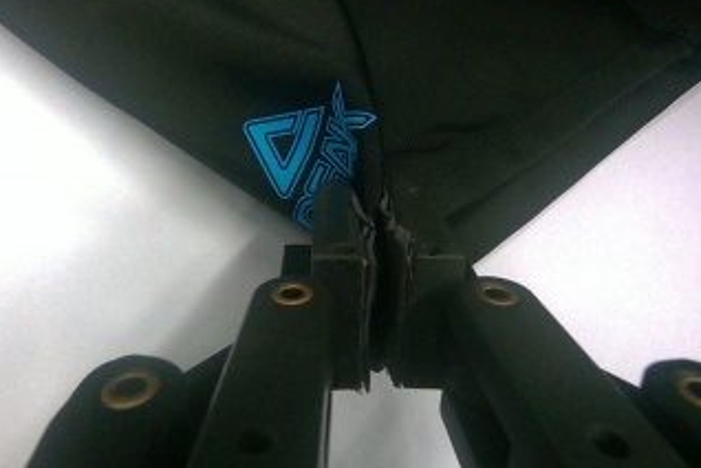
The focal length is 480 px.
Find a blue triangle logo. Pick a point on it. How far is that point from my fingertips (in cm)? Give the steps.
Where the fingertips would meet: pixel (362, 235), depth ≈ 11.4 cm
Blue triangle logo: pixel (294, 126), depth ≈ 10.9 cm
Ahead = object depth − fingertip depth = 10.9 − 11.4 = -0.5 cm
Right of the fingertips ≈ -1.6 cm
Down from the fingertips ≈ -2.5 cm
Distance = √(ahead² + right² + down²) = √((-0.5)² + (-1.6)² + (-2.5)²) = 3.0 cm
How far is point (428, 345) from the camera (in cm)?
8.0
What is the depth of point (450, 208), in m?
0.11
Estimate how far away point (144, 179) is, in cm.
12.9
